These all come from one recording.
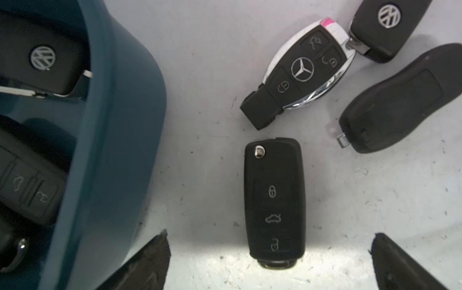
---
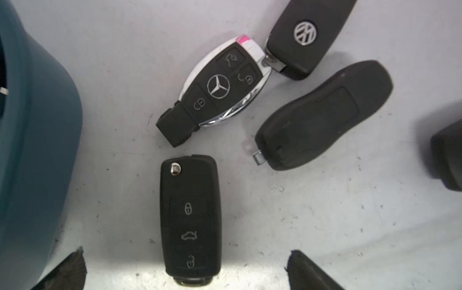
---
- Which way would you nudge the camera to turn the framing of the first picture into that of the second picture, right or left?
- right
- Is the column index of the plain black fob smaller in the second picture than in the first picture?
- yes
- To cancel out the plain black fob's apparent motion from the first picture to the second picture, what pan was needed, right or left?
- left
